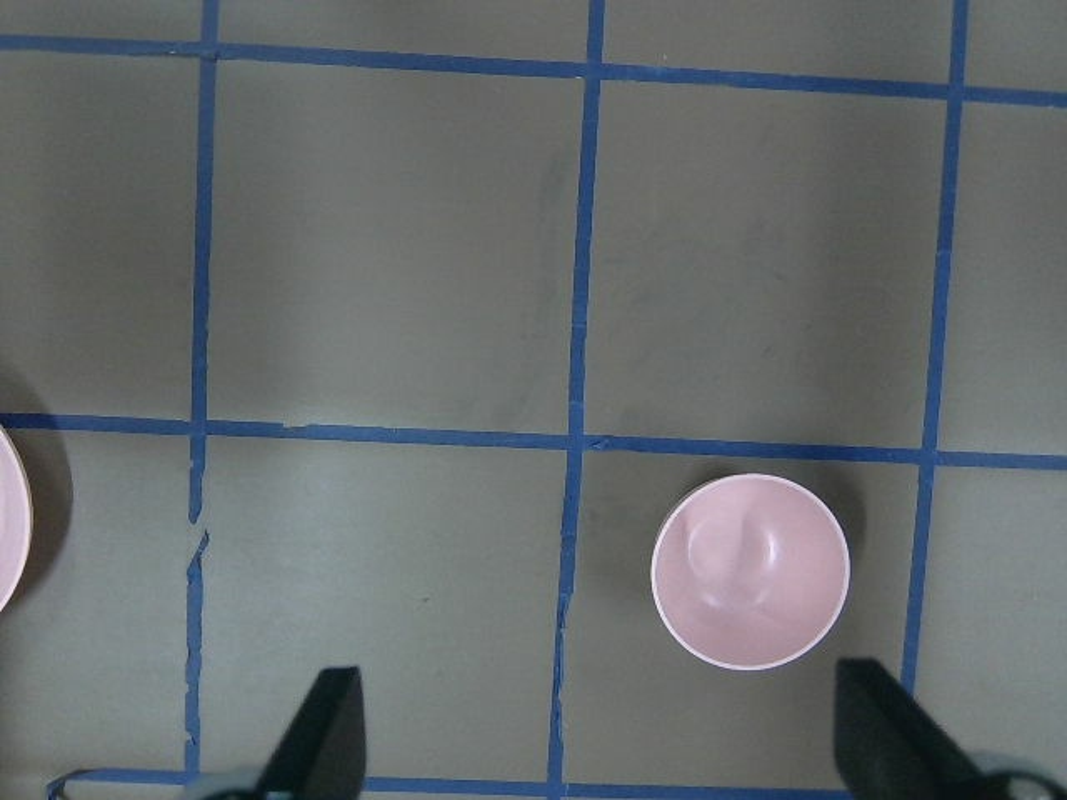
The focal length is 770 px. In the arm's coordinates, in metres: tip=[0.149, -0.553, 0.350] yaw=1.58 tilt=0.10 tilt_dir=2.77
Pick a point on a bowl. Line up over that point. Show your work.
Bowl: at (751, 559)
Spot straight below the gripper: (540, 486)
Gap right in the image ~ 0.138 m
Gap up in the image ~ -0.051 m
Image right, in the arm's axes = (cos(yaw), sin(yaw)) = (cos(1.58), sin(1.58)) = (-0.009, 1.000)
Image up, in the arm's axes = (-sin(yaw), cos(yaw)) = (-1.000, -0.009)
Move = gap right * image right + gap up * image up = 0.138 * (-0.009, 1.000) + (-0.051) * (-1.000, -0.009) = (0.050, 0.138) m
Target = tip + move = (0.149, -0.553) + (0.050, 0.138) = (0.199, -0.415) m
Distance to move = sqrt(0.050**2 + 0.138**2) = 0.147 m
Lined up already (within 0.02 m)? 0.147 >= 0.02, so no
